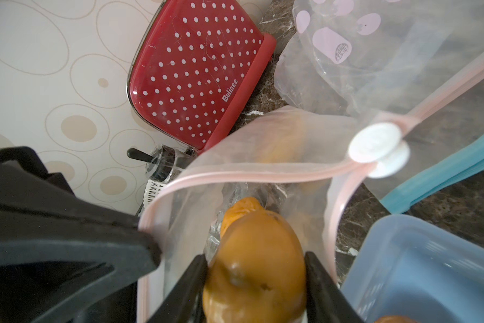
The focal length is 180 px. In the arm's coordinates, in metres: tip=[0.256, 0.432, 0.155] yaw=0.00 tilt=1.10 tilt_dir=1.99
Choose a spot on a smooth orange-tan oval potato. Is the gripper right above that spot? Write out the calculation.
Smooth orange-tan oval potato: at (257, 279)
Going straight down, the gripper lands at: (255, 263)
Gap right in the picture: about 0.016 m
Gap up in the picture: about -0.005 m
Picture right, in the arm's axes = (cos(yaw), sin(yaw)) = (cos(0.00), sin(0.00)) = (1.000, 0.000)
Picture up, in the arm's axes = (-sin(yaw), cos(yaw)) = (0.000, 1.000)
Move = gap right * picture right + gap up * picture up = 0.016 * (1.000, 0.000) + (-0.005) * (0.000, 1.000) = (0.016, -0.005) m
Target = tip + move = (0.256, 0.432) + (0.016, -0.005) = (0.272, 0.427) m
Distance to move = sqrt(0.016^2 + (-0.005)^2) = 0.017 m
Lined up (within 0.02 m)? 0.017 < 0.02, so yes
